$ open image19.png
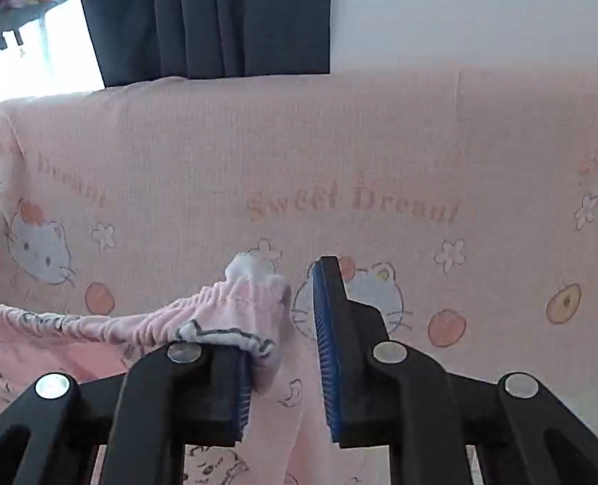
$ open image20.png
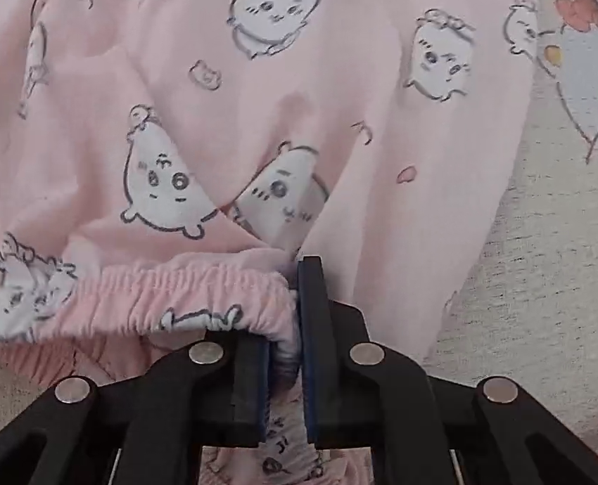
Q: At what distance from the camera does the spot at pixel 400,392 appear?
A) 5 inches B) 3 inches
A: B)
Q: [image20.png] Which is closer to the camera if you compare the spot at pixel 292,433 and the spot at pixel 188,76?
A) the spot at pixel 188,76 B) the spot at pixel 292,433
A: B)
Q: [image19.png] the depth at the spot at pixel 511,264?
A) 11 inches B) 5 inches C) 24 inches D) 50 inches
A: C)
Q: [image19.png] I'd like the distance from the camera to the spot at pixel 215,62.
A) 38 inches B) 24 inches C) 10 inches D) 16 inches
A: B)
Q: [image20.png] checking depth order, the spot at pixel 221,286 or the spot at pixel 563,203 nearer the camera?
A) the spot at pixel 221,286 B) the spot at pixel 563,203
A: A)
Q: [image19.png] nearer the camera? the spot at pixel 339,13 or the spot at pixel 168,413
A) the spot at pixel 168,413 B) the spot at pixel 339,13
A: A)
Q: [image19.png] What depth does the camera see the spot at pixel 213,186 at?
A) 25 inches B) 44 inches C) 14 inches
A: A)
